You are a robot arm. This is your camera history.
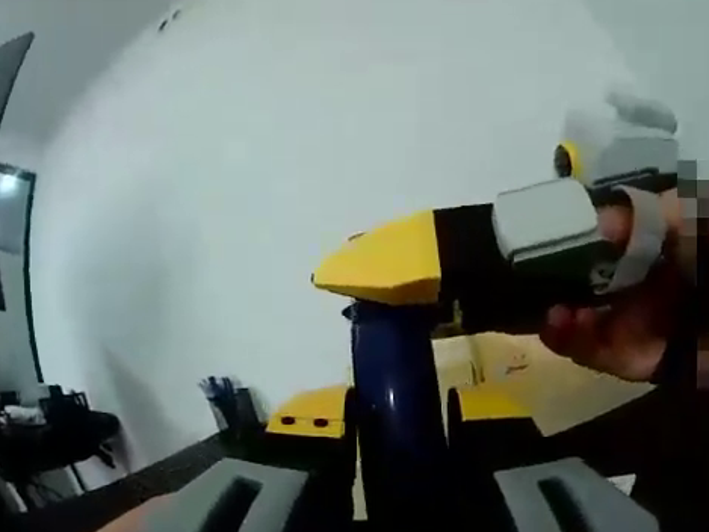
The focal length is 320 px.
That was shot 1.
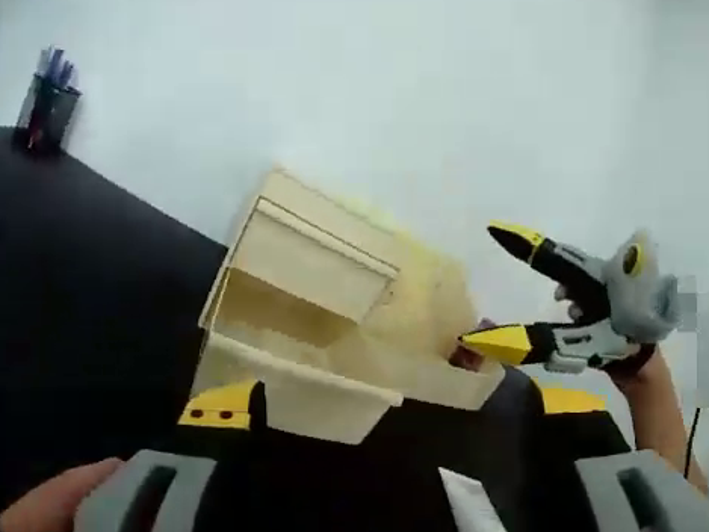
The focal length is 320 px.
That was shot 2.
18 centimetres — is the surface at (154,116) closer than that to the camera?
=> No.
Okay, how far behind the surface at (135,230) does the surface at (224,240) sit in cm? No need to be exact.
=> 14 centimetres.
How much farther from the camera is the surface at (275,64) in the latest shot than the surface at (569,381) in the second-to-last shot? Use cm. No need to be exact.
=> 6 centimetres.
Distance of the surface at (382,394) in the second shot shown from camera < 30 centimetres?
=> Yes.
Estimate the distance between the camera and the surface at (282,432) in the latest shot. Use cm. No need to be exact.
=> 19 centimetres.
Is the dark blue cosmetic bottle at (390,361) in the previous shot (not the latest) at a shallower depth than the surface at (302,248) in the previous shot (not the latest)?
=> Yes.
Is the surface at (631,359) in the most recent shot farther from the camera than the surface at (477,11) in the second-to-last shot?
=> No.
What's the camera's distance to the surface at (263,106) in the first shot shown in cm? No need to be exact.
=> 70 centimetres.
